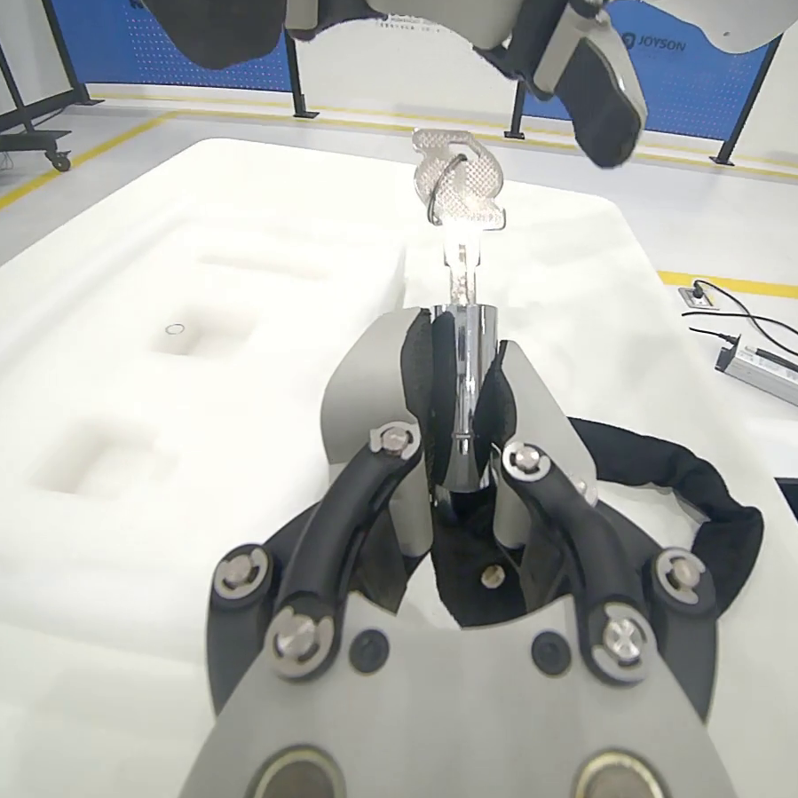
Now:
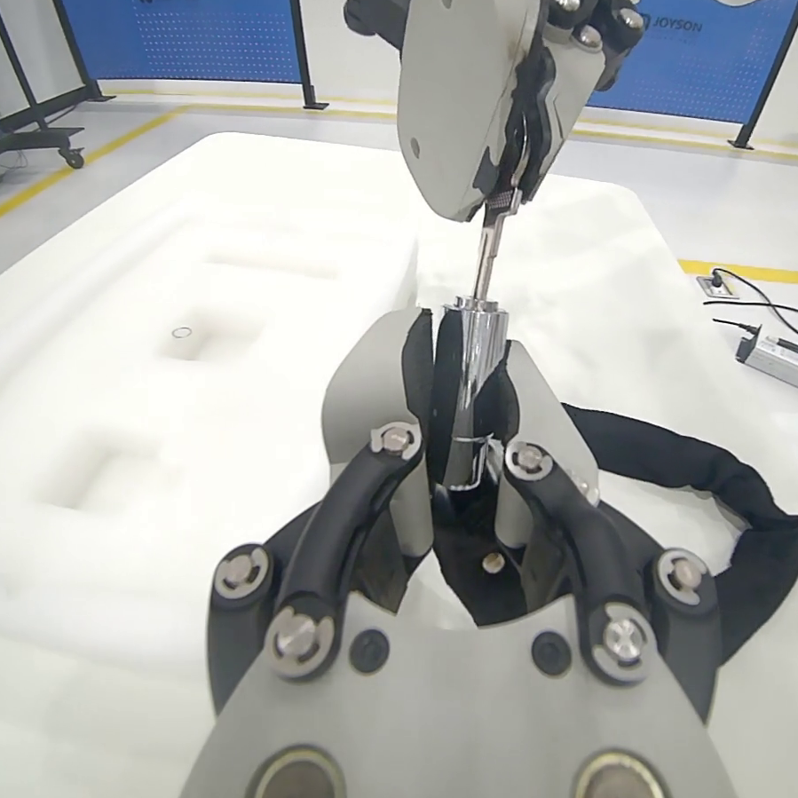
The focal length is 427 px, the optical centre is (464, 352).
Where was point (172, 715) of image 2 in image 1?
[164, 692]
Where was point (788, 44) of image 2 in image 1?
[768, 65]
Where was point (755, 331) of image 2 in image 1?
[735, 341]
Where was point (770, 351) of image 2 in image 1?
[749, 360]
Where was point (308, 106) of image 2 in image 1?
[298, 114]
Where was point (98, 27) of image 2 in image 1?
[89, 30]
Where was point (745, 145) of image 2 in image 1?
[726, 161]
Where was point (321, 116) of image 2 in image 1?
[312, 125]
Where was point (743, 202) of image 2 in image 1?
[724, 217]
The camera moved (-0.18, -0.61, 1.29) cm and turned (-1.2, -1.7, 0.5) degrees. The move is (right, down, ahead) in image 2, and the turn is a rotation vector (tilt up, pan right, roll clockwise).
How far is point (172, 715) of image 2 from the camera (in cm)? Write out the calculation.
Same point in image 1: (164, 692)
Lens distortion: too large to triangulate
Depth ≈ 14.3 cm
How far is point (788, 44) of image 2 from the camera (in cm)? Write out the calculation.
Same point in image 1: (768, 65)
Lens distortion: too large to triangulate
Depth ≈ 247.5 cm
